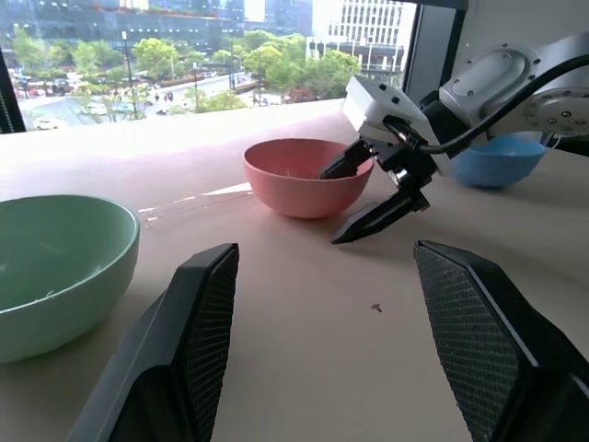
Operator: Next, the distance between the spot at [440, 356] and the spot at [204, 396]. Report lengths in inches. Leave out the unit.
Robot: 2.2
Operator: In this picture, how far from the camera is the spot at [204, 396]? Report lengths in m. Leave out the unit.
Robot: 0.070
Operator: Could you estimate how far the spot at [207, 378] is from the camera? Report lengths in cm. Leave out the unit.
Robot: 7.1
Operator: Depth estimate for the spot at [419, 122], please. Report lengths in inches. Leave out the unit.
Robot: 10.1
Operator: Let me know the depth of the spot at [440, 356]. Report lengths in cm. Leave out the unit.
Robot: 9.0
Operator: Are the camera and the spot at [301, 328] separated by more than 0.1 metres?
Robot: Yes.
